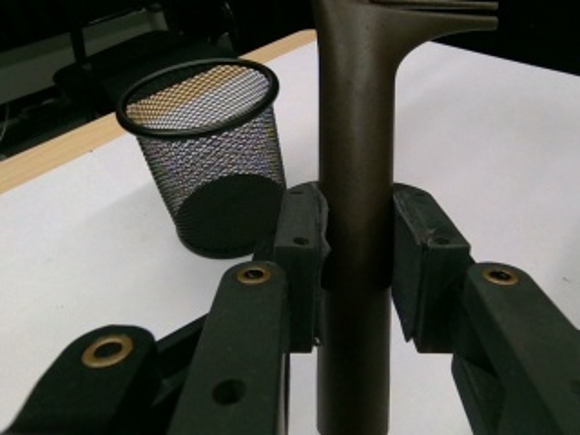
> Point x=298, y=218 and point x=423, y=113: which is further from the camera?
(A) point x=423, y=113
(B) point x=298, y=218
(A) point x=423, y=113
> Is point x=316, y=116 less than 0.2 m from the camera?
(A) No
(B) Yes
(A) No
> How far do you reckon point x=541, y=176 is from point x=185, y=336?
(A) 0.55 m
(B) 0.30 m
(B) 0.30 m
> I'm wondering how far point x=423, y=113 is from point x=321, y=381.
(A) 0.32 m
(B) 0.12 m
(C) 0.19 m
(A) 0.32 m
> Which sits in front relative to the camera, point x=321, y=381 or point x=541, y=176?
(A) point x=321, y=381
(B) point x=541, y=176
(A) point x=321, y=381
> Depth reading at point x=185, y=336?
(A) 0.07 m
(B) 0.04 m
(A) 0.07 m
